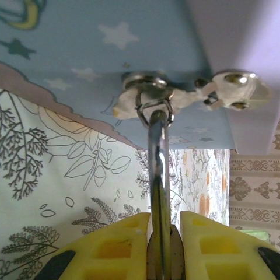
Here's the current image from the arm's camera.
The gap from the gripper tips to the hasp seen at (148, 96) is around 58 mm.
